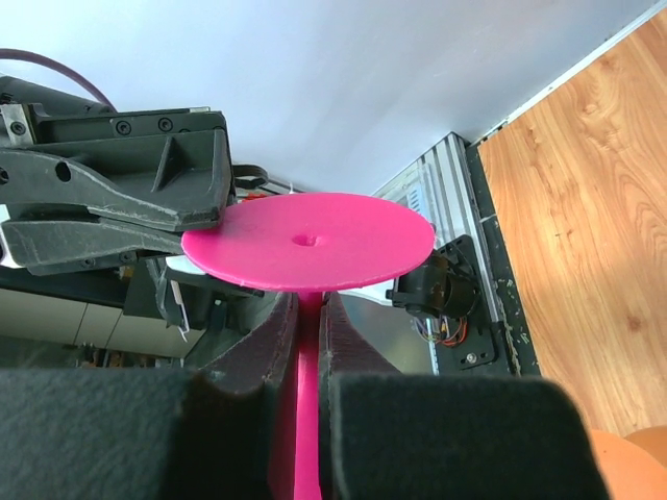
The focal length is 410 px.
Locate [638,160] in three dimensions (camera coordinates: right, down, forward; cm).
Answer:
(35.5, -10.0, 46.3)

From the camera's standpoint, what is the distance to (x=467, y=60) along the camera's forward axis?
60.7cm

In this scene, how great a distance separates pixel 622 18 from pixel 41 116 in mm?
666

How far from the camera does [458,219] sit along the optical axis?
67.4 centimetres

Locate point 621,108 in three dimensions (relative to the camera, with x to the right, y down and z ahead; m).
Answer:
(0.359, -0.171, 0.494)

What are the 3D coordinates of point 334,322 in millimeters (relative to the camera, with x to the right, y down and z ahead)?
(1, 20, 109)

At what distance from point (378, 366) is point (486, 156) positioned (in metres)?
0.65

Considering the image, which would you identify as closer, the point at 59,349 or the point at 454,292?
the point at 454,292

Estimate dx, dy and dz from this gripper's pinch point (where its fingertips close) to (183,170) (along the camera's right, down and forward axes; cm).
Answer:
(-5.6, -5.2, 2.3)

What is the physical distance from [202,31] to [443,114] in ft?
1.32

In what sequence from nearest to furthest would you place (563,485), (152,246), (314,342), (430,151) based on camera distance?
1. (563,485)
2. (314,342)
3. (152,246)
4. (430,151)

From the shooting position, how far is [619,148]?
48.4 cm

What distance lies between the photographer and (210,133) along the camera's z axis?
0.18m

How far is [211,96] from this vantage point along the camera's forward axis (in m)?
0.65

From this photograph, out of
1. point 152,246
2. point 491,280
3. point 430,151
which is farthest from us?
point 430,151

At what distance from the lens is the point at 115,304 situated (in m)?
3.53

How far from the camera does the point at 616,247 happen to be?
1.503 feet

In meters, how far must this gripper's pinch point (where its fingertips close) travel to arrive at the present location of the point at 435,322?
0.54

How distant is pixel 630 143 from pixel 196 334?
13.145 ft

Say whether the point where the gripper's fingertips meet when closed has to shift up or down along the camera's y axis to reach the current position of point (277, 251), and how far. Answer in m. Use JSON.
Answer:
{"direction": "up", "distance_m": 0.018}

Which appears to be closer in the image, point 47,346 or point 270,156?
point 270,156

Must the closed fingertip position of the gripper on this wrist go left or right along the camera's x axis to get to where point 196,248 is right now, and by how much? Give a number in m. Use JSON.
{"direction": "left", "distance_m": 0.031}

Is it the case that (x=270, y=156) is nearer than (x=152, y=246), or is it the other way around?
(x=152, y=246)

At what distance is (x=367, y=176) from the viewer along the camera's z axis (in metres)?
0.84

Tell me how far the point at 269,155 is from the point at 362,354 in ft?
2.39

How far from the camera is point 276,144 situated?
0.75 metres

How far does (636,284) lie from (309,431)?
1.521ft
